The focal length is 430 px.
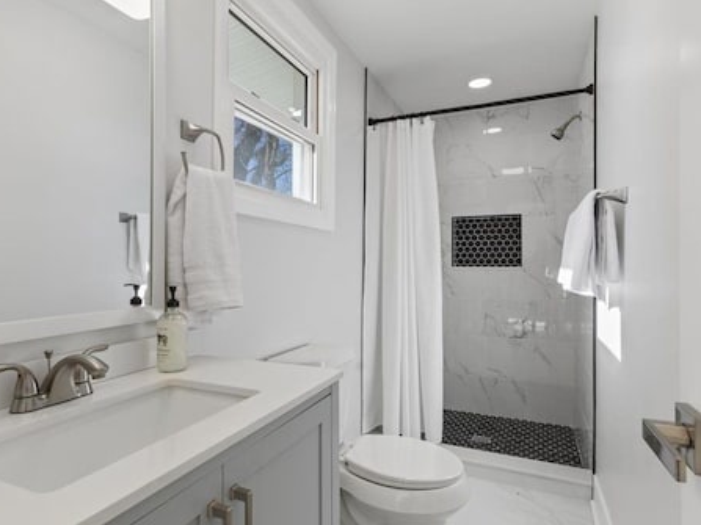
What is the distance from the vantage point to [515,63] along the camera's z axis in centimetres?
271

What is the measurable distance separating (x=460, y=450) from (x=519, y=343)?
1.04m

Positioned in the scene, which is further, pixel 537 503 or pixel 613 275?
pixel 537 503

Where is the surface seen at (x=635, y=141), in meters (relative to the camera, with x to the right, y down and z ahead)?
(0.89, -0.38, 1.39)

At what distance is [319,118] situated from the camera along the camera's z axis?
2181 millimetres

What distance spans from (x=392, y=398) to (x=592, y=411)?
1.06m

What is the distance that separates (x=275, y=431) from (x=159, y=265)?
610 millimetres

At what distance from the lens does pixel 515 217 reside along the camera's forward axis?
10.7ft

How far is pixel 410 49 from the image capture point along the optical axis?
2.51 metres

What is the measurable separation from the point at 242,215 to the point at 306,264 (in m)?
0.52

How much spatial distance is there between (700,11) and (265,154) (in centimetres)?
146

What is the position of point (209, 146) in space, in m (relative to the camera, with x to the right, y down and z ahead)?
(-0.46, -0.38, 1.37)

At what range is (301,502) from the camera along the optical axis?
3.14 ft

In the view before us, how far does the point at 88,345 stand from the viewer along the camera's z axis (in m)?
0.99

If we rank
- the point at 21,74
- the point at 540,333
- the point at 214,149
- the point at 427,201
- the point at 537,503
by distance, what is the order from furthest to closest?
the point at 540,333, the point at 427,201, the point at 537,503, the point at 214,149, the point at 21,74

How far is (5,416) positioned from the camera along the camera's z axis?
2.56ft

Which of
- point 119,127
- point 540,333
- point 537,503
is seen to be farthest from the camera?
point 540,333

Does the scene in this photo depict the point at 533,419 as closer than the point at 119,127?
No

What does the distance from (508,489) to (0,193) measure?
253 cm

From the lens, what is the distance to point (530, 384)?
3210 mm

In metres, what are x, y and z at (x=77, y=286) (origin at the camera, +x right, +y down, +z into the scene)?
(-0.65, 0.06, 0.98)

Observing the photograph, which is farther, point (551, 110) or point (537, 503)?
point (551, 110)

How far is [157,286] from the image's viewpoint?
1173mm
